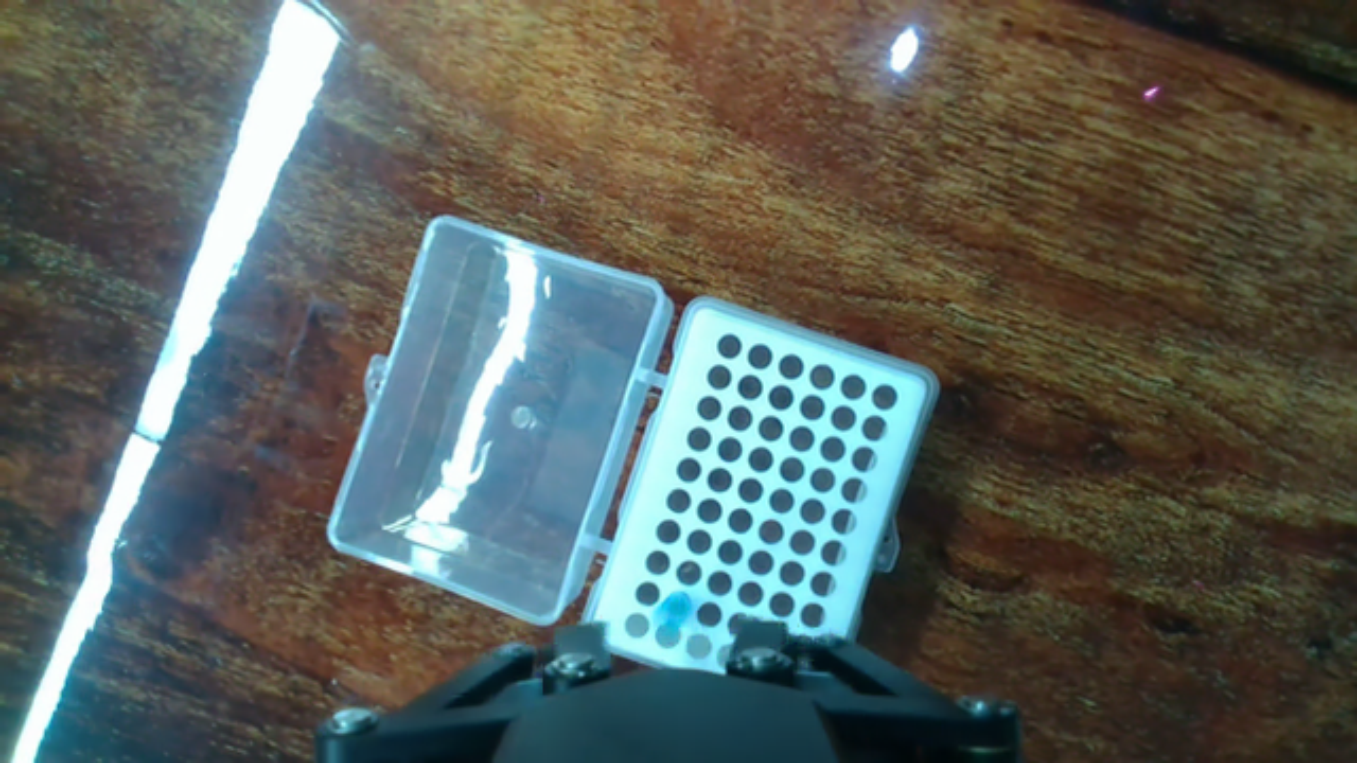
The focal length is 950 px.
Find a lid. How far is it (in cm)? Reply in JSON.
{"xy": [488, 458], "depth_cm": 36.2}
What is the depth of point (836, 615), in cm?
30.6
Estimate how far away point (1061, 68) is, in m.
0.36
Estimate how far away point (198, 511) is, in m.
0.37
